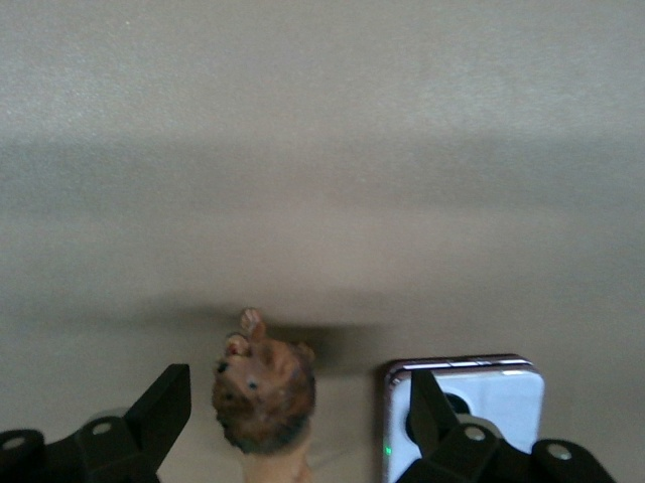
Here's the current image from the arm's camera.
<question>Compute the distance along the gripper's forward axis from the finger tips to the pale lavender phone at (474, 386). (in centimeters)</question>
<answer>1.1cm</answer>
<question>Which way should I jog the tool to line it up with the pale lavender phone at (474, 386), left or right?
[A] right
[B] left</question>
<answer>A</answer>
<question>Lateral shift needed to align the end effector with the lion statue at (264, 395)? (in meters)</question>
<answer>0.013m left</answer>
